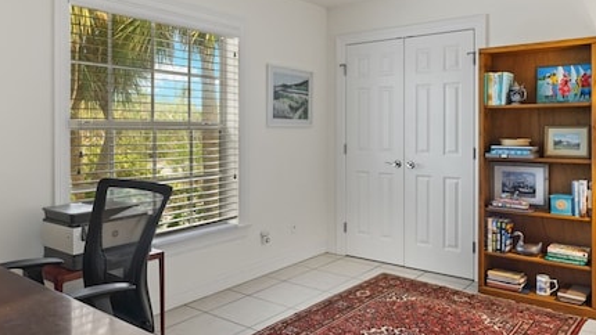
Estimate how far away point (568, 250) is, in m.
3.482
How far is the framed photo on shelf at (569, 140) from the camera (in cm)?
357.6
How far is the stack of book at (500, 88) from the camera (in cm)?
369.7
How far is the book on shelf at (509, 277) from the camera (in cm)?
370.7
